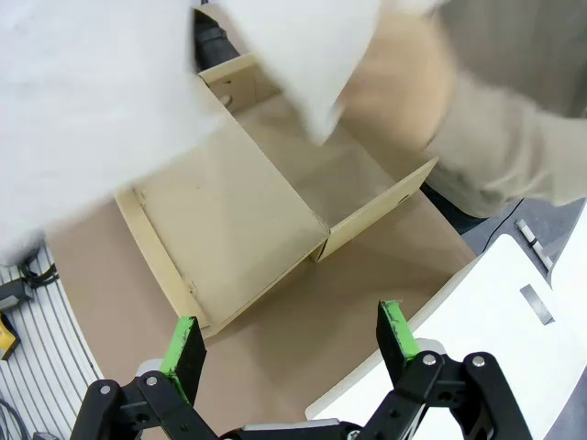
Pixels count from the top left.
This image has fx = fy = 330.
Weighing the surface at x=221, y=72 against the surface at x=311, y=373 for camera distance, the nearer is the surface at x=311, y=373.
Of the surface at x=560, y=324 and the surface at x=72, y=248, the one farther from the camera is the surface at x=72, y=248.
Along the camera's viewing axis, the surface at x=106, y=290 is 44.2 cm out.
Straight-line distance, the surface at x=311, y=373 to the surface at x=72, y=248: 42.2 cm.
